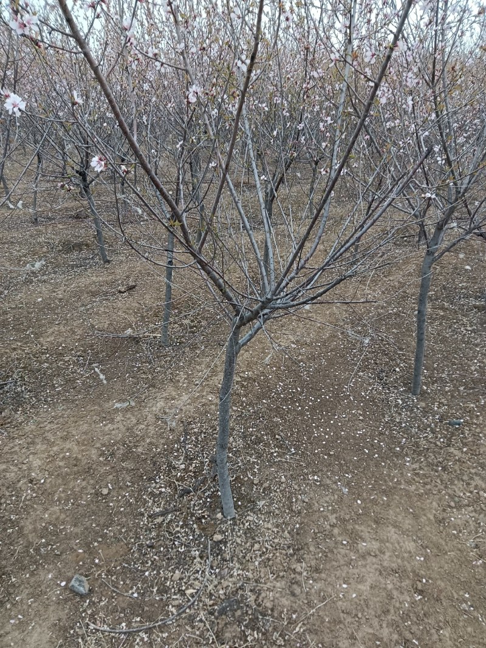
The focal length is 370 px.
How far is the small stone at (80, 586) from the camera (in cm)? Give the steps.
Opposite edges: (71, 580), (89, 591)
True size ~ 16.9 cm
Size in the image = sqrt((89 - 71)**2 + (591 - 580)**2) = 21 px
Distance = focal length * true size / size in the image = 370 * 16.9 / 21 = 297.8 cm
